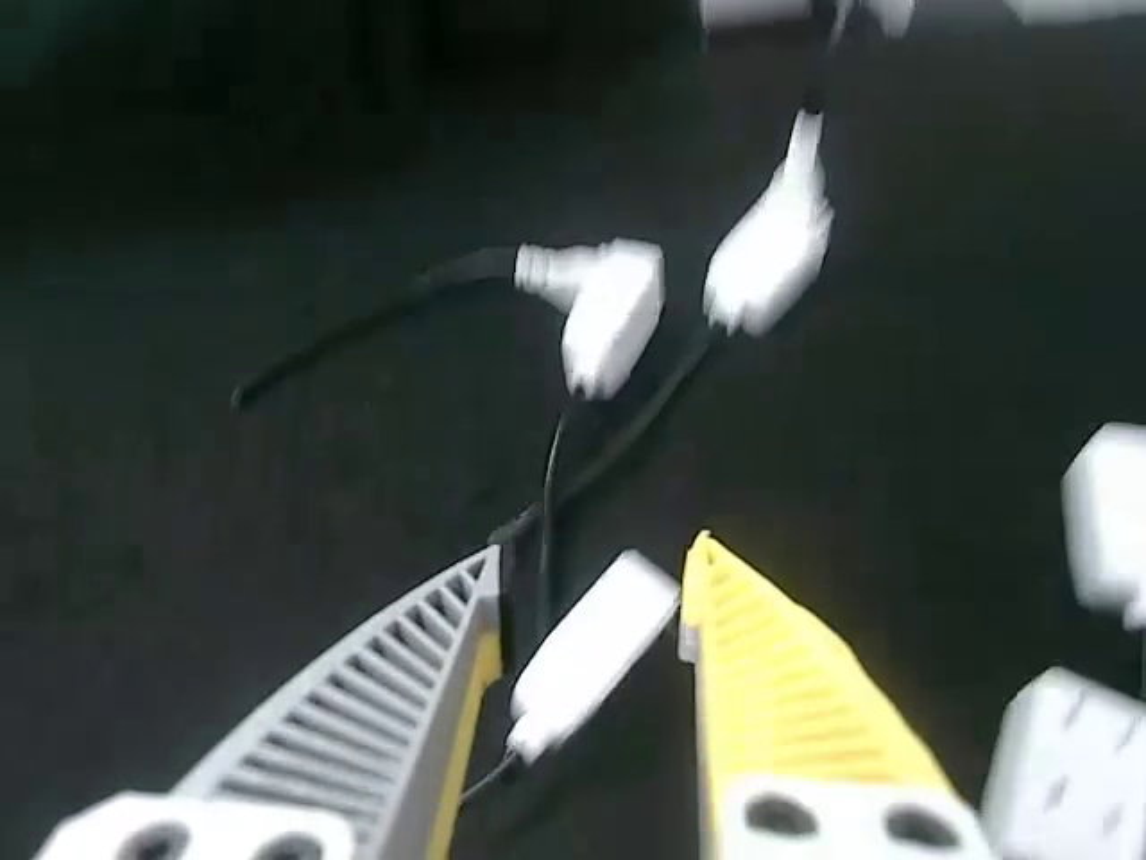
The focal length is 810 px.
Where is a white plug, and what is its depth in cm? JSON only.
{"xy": [765, 260], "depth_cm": 29.8}
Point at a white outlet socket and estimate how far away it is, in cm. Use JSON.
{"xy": [1064, 798], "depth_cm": 18.7}
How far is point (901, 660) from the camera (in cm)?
23.0
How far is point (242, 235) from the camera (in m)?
0.349
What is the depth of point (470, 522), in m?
0.263
